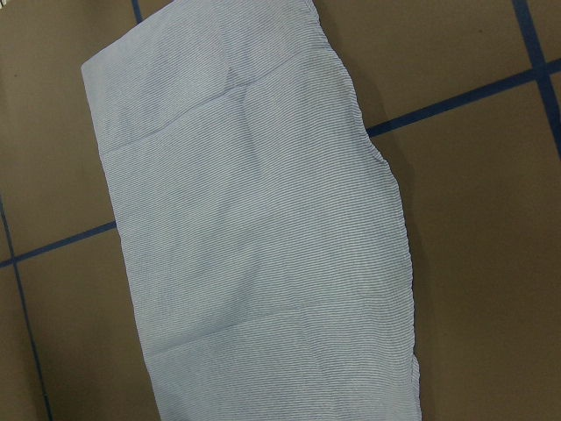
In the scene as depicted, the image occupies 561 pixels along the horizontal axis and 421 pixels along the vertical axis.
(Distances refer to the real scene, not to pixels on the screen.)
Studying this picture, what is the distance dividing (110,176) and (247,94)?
0.245m

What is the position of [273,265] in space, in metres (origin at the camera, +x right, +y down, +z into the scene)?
(-0.010, 0.063, 0.457)

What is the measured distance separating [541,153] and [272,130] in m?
0.257

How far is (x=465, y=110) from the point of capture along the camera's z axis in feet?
1.198

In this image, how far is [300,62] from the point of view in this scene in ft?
1.387

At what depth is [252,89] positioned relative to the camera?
457 mm

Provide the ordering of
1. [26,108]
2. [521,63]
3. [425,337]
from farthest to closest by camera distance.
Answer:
[26,108] > [425,337] > [521,63]

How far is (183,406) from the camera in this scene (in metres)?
0.532

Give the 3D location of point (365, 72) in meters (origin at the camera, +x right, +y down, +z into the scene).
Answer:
(0.084, -0.136, 0.403)

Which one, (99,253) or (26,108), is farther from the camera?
(26,108)

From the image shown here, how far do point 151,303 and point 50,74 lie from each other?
382 mm

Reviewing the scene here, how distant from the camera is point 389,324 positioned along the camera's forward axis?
397mm

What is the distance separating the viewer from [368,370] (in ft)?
1.346

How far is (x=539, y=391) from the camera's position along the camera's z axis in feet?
1.153

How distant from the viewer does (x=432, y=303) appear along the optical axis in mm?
389

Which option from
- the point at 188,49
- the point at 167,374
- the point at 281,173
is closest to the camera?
the point at 281,173

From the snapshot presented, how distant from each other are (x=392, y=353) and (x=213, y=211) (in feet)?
0.832

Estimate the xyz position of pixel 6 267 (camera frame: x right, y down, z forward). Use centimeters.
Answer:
(-47.5, 10.1, 69.8)

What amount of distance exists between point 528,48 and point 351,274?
0.254 m

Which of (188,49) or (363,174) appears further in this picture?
(188,49)

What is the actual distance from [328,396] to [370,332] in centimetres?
9.0

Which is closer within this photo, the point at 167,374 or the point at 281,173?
the point at 281,173

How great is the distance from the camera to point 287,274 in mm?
449
